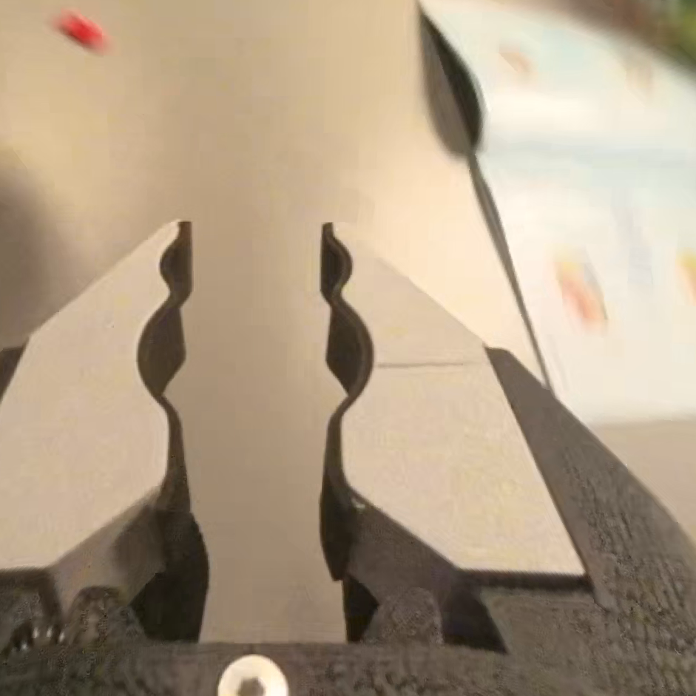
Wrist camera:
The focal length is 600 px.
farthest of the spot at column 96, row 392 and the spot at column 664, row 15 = The spot at column 664, row 15.
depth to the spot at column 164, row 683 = 0.053 metres.
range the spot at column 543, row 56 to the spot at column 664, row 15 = 0.129 metres.
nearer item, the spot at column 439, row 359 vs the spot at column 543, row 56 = The spot at column 439, row 359.
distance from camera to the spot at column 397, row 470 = 0.079 metres.
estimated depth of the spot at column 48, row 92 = 0.209 metres.
